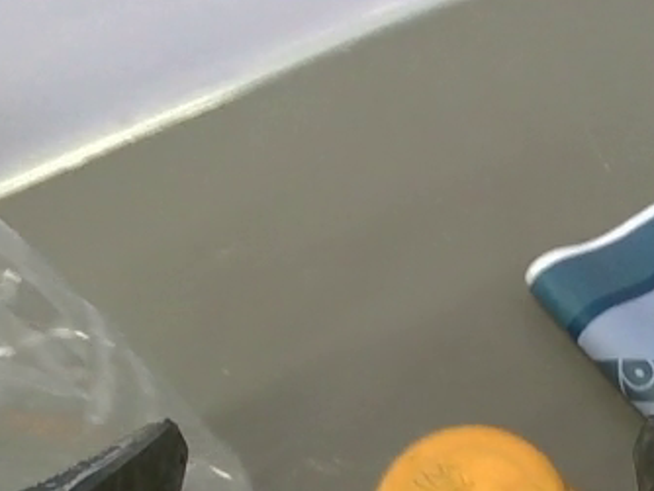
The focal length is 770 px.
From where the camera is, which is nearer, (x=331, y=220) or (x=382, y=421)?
(x=382, y=421)

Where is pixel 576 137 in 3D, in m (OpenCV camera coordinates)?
(0.111, -0.048, 0.336)

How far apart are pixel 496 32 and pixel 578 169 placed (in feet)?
0.324

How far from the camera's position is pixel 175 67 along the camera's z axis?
1.554 feet

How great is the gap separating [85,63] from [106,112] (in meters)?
0.032

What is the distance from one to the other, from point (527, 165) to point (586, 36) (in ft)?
0.281

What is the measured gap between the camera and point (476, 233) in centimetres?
31.9

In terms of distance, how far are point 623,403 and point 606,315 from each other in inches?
1.27

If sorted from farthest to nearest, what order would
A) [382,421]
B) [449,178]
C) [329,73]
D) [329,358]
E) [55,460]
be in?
[329,73] > [449,178] > [329,358] > [382,421] > [55,460]

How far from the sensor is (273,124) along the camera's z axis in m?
0.388

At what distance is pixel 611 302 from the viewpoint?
10.66 inches

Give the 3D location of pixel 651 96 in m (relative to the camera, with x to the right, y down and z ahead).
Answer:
(0.146, -0.068, 0.340)

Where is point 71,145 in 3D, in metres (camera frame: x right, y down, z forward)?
(-0.147, -0.057, 0.480)

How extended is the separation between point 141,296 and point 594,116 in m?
0.215

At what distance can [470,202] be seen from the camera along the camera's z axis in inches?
12.98

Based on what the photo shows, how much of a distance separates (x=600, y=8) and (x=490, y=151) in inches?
4.13

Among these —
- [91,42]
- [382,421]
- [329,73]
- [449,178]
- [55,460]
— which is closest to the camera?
[55,460]

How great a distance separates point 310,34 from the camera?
0.468 meters

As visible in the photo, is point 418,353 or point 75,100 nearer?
point 418,353

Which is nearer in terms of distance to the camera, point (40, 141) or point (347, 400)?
point (347, 400)

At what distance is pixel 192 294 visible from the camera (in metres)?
0.338

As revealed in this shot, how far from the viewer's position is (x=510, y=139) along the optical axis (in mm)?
345

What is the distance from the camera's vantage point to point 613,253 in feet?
0.950
